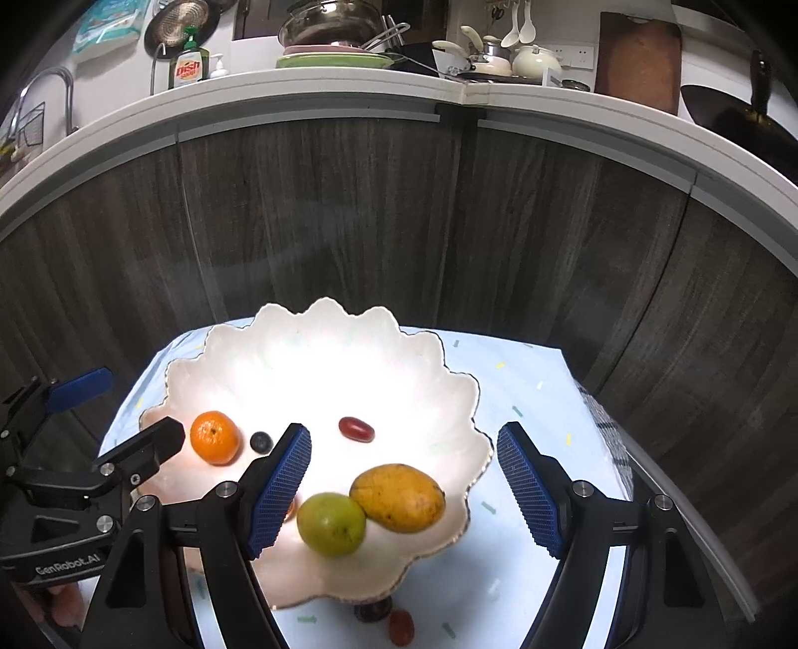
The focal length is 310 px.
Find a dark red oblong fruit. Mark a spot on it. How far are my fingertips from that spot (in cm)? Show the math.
Where the fingertips would meet: pixel (406, 428), depth ~ 12.9 cm
Dark red oblong fruit: pixel (350, 427), depth ~ 25.5 cm
Forward = object depth - fingertip depth = 25.5 - 12.9 = 12.6 cm
Right of the fingertips ~ -4.7 cm
Down from the fingertips ~ 3.5 cm
Distance = sqrt(forward**2 + right**2 + down**2) = sqrt(12.6**2 + (-4.7)**2 + 3.5**2) = 13.9 cm
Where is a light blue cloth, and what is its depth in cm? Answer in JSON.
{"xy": [483, 586], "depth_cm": 17.0}
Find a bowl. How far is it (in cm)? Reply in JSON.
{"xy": [319, 366], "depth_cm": 30.9}
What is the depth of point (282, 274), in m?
0.44
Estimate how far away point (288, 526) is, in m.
0.19
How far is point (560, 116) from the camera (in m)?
0.26
